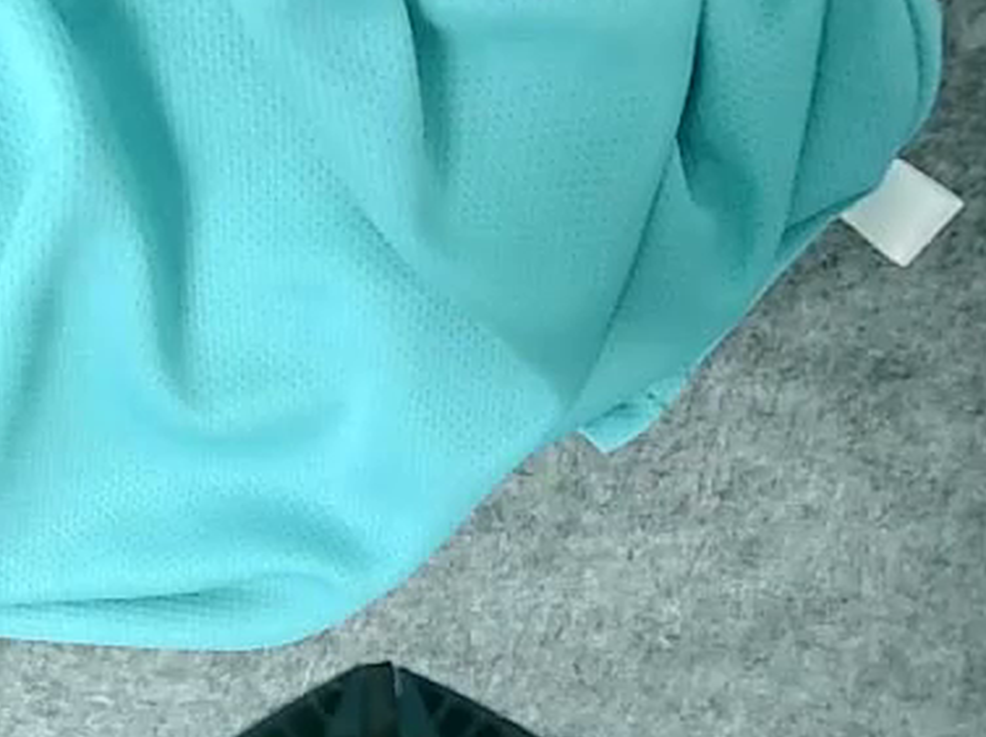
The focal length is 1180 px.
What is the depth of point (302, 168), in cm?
16.3
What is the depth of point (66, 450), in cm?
17.9
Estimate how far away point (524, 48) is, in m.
0.15
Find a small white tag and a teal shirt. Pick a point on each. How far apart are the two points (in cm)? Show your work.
Small white tag: at (908, 207), depth ≈ 17.4 cm
Teal shirt: at (132, 239), depth ≈ 15.8 cm
Offset across the image ≈ 11.0 cm
Depth offset = 17.4 - 15.8 = 1.6 cm
Straight-line distance = √(offset across the image² + depth offset²) = √(11.0² + 1.6²) = 11.1 cm
